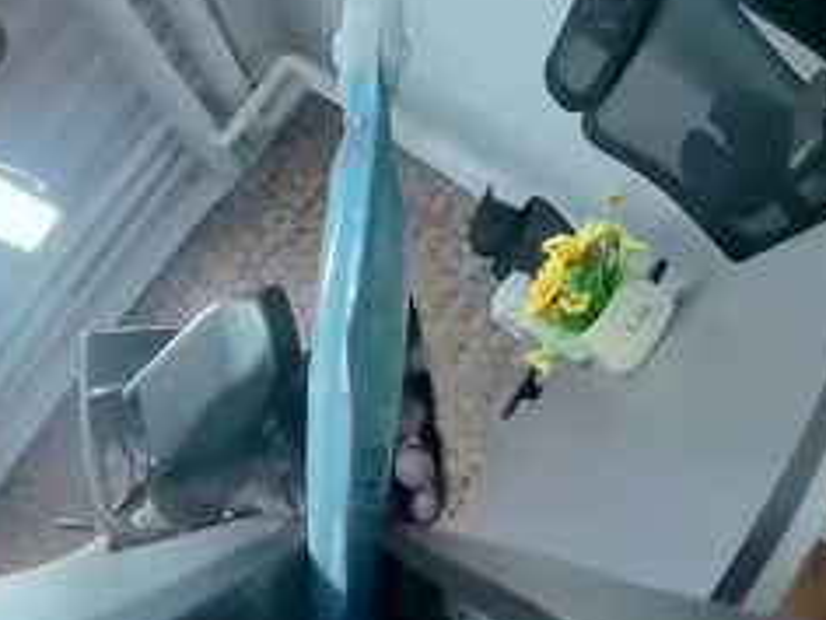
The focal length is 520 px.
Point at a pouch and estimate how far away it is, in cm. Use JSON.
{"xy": [348, 369], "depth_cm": 8.5}
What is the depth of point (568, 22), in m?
1.096
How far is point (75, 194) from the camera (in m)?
2.532
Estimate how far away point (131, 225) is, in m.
2.410
